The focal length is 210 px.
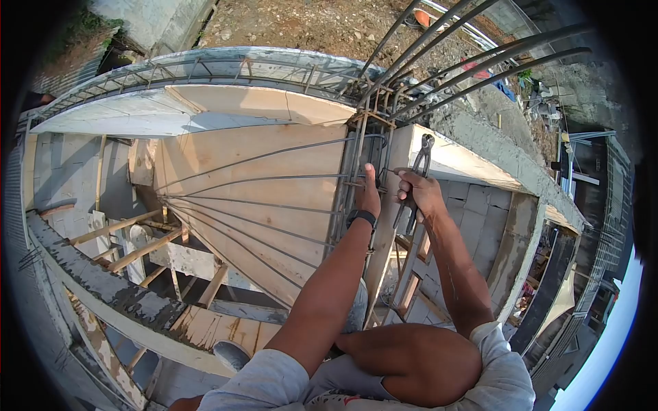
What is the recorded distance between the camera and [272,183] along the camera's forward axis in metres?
0.780

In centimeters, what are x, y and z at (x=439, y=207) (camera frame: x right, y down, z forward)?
(20.6, -0.4, 35.6)

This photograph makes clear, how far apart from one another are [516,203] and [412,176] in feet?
2.777

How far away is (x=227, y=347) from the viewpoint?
475 mm

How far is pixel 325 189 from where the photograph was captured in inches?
25.62

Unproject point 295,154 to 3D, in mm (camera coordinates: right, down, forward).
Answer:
(-120, -194, 720)

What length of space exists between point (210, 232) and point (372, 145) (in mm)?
1010

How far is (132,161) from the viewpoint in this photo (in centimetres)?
199.7

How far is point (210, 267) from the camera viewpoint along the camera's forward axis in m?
1.650

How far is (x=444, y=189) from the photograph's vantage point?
1.376 m

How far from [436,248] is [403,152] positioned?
254 mm

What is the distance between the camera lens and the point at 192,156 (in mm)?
1213

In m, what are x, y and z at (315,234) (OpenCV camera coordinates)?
(-0.046, 0.079, 0.683)

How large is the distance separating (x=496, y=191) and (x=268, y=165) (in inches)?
45.81

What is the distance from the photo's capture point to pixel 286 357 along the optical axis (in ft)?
0.708

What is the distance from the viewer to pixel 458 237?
340mm
